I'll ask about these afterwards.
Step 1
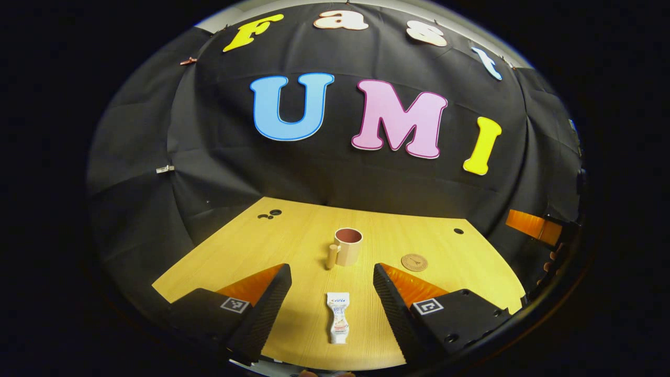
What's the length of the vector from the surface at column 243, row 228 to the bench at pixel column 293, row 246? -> About 213 mm, straight-line.
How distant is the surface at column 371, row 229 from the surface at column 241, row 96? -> Around 823 mm.
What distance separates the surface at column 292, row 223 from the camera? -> Roughly 603 mm.
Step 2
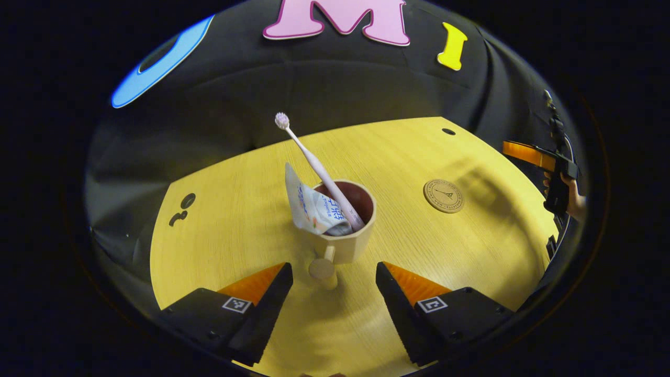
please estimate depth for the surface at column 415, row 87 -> I'd say 375 mm.
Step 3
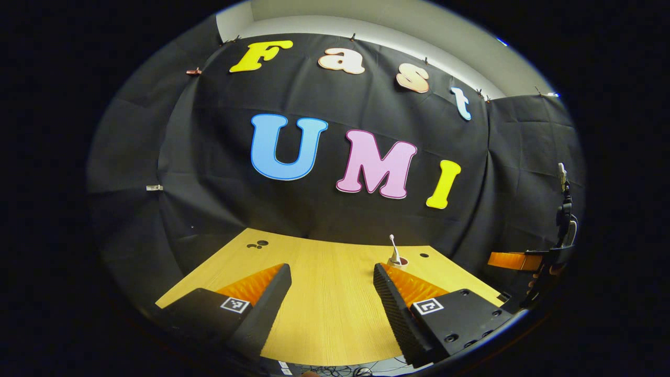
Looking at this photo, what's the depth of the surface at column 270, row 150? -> Depth: 643 mm.
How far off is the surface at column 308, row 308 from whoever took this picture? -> Close to 358 mm.
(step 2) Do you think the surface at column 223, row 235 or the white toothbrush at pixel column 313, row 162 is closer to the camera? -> The closer one is the white toothbrush at pixel column 313, row 162.
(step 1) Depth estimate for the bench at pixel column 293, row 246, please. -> 483 mm from the camera.
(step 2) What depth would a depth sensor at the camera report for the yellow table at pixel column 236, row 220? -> It's 252 mm away.
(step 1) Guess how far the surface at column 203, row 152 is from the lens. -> 599 mm from the camera.
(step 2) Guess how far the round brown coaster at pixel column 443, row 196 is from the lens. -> About 267 mm from the camera.
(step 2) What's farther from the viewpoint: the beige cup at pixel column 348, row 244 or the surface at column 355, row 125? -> The surface at column 355, row 125, by depth.
